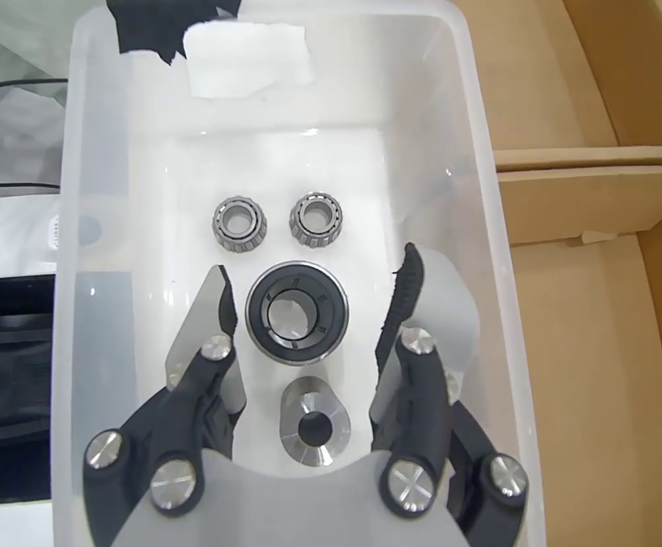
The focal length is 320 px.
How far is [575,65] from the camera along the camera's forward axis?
28.2cm

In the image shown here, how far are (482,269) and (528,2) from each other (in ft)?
1.018

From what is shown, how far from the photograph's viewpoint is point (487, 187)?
148mm

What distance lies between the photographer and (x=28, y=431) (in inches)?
16.57

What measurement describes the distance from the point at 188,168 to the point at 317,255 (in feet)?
0.382

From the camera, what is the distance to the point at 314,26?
0.523 ft

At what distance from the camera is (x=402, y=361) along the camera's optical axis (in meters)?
0.085

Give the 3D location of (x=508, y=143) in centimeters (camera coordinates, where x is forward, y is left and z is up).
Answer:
(26.0, -14.4, 10.6)

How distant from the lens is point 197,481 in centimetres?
5.7

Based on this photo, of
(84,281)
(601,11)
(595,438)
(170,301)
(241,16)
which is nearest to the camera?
(84,281)

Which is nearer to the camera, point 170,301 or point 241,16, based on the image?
point 241,16

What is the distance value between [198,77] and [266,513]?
21.6 centimetres

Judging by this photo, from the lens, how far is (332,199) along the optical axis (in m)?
0.223

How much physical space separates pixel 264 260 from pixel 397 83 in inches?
5.91

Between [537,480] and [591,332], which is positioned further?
[591,332]

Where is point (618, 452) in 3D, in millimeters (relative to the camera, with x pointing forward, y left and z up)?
(236, -217, -135)

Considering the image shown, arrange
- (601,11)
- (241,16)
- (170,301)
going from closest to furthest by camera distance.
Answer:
(241,16)
(170,301)
(601,11)

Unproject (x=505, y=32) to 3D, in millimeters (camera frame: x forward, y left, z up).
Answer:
(277, -157, 216)

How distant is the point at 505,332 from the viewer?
14.0cm

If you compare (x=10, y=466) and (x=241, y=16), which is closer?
(x=241, y=16)

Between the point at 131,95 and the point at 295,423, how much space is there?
21.6 centimetres

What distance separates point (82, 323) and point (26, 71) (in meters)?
0.535

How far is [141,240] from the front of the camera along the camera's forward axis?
8.44 inches
